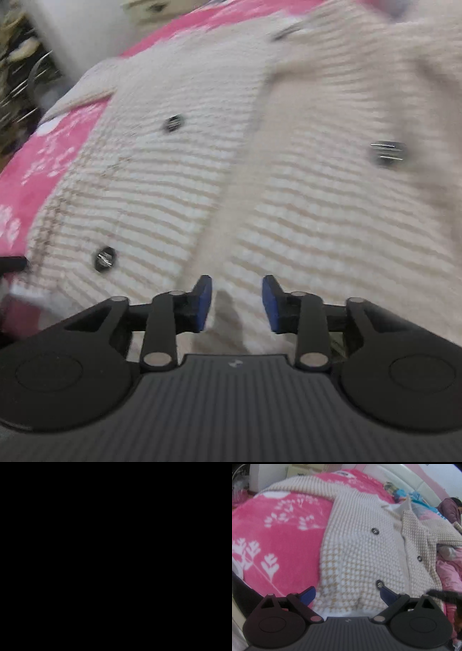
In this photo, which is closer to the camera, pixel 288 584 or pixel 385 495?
pixel 288 584

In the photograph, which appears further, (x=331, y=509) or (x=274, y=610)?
(x=331, y=509)

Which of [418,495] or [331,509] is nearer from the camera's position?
[331,509]

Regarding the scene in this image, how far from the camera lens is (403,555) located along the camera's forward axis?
1.129ft

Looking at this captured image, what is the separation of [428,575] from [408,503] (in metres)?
0.367

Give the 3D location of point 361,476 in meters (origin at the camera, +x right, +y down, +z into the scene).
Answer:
(0.135, -0.799, 0.777)

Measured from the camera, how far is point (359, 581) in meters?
0.227

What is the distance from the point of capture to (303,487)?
0.950 ft

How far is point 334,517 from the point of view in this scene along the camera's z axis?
0.927 ft

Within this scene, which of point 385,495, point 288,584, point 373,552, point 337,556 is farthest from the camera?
point 385,495

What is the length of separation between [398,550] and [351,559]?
0.199 metres

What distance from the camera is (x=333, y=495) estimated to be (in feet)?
1.097

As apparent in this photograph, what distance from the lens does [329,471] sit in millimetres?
830

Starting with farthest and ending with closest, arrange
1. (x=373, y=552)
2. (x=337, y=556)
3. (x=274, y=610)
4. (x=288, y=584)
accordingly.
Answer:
(x=373, y=552)
(x=337, y=556)
(x=288, y=584)
(x=274, y=610)

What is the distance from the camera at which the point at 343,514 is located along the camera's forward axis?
1.016 ft

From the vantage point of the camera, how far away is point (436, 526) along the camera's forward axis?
0.407 meters

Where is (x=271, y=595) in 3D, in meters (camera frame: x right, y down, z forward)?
(-0.072, 0.032, 0.079)

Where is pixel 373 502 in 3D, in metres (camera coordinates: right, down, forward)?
(0.133, -0.304, 0.479)

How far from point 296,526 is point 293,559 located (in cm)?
9.2

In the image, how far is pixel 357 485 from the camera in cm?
57.7

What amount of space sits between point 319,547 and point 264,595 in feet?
0.502

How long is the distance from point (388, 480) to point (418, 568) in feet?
3.708

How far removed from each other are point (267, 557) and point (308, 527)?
123mm
